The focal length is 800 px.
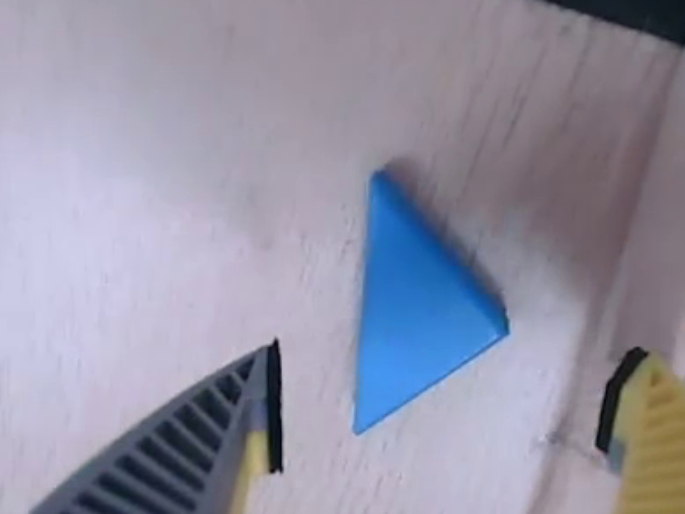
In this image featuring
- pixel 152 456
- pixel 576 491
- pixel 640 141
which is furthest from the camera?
pixel 576 491

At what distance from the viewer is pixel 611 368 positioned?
136 mm

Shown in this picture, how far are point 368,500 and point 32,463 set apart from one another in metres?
0.07

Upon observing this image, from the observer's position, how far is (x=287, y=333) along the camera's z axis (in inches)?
5.69

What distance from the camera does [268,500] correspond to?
15.9 cm

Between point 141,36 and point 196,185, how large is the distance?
0.085 ft

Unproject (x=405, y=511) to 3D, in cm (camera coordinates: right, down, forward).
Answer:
(1.2, 4.9, 15.4)

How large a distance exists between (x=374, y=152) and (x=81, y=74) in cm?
5.1

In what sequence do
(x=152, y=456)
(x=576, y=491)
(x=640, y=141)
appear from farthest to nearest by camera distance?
(x=576, y=491)
(x=640, y=141)
(x=152, y=456)

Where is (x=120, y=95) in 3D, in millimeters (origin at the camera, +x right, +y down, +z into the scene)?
(-37, -27, 133)

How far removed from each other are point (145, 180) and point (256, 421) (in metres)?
0.05

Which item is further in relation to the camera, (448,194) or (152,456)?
(448,194)

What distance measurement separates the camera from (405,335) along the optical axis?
5.39 inches

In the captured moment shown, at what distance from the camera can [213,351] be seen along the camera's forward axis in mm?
148

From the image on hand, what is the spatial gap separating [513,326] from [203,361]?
5.7cm

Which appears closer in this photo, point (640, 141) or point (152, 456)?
point (152, 456)

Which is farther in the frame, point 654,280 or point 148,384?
point 148,384

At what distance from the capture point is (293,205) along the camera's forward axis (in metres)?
0.14

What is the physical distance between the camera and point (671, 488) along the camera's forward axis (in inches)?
3.75

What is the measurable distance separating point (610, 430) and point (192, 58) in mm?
87

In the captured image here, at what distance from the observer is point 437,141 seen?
128 millimetres

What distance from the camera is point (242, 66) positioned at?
0.13 m

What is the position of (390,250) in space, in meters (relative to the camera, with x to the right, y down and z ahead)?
(0.008, -0.001, 0.132)
